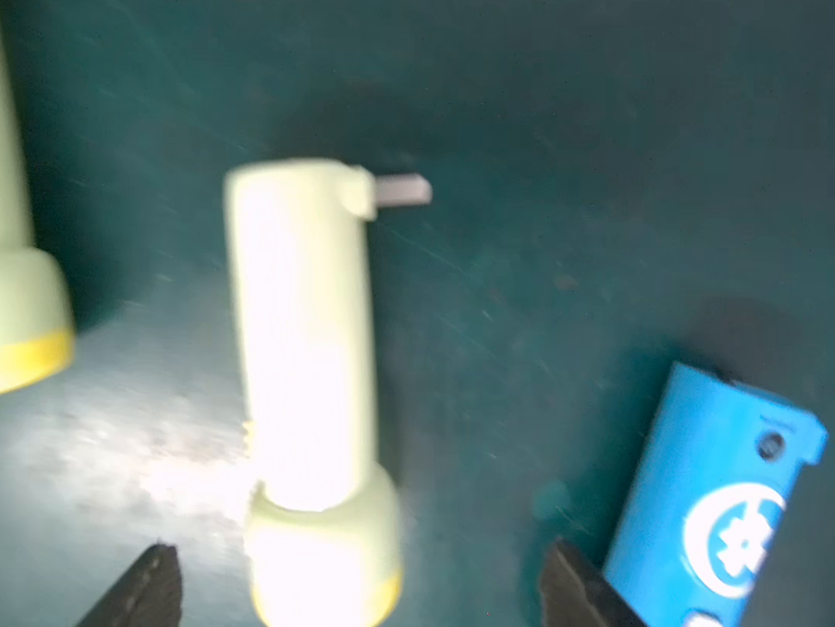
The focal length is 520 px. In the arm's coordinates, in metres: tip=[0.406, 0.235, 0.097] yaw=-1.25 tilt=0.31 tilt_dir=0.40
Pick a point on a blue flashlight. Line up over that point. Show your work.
Blue flashlight: at (716, 508)
Going straight down, the gripper lands at: (353, 446)
Offset right in the image ≈ 0.103 m
Offset up in the image ≈ -0.015 m
Image right, in the arm's axes = (cos(yaw), sin(yaw)) = (cos(-1.25), sin(-1.25)) = (0.315, -0.949)
Image up, in the arm's axes = (-sin(yaw), cos(yaw)) = (0.949, 0.315)
Move = offset right · image right + offset up · image up = 0.103 · (0.315, -0.949) + (-0.015) · (0.949, 0.315) = (0.018, -0.102) m
Goal = tip + move = (0.406, 0.235) + (0.018, -0.102) = (0.424, 0.133) m
Length of the move = √(0.018² + (-0.102)²) = 0.104 m
Lined up before the move (within 0.02 m)? 0.104 ≥ 0.02, so no
